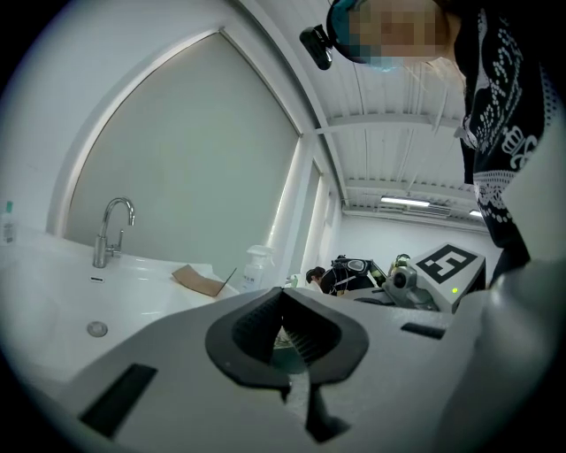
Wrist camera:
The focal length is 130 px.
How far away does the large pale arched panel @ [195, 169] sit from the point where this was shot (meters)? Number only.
0.67

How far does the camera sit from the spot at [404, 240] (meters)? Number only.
2.66

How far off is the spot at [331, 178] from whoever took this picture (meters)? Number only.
2.40

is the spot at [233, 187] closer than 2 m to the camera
Yes

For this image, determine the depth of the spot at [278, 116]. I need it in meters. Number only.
1.20

